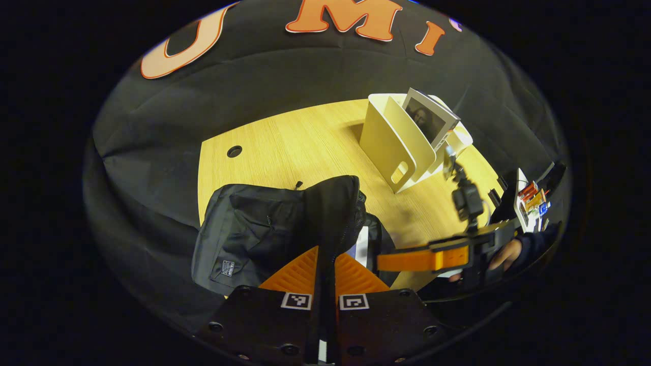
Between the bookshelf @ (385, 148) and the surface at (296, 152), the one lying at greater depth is the surface at (296, 152).
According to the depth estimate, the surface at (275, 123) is 55.4 centimetres from the camera.
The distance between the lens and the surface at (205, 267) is 23.2 centimetres.
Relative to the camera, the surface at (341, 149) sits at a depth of 49.5 centimetres.
